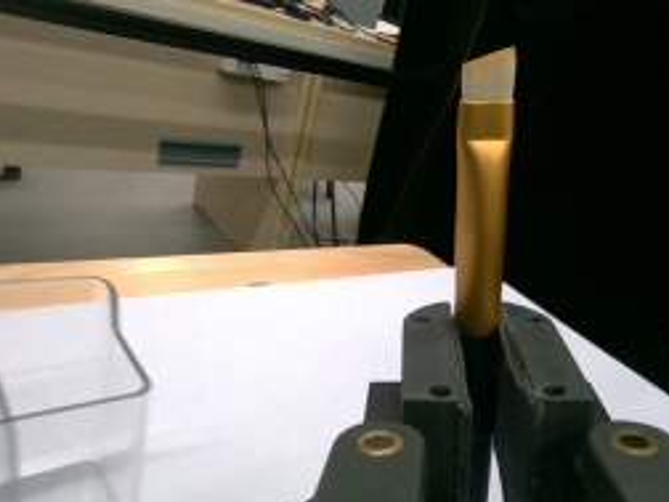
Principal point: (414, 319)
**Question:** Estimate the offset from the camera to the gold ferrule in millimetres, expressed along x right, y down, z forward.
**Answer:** (11, -31, 88)

